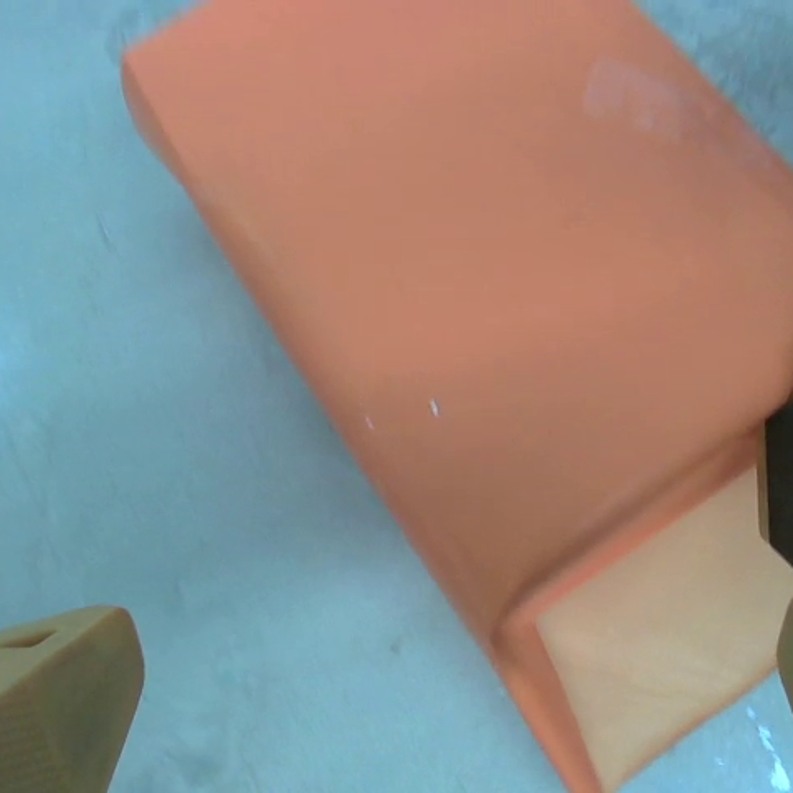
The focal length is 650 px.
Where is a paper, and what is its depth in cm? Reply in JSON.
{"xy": [506, 280], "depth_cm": 17.5}
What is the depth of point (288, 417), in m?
0.245
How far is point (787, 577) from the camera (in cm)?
22.1
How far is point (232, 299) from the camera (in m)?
0.259
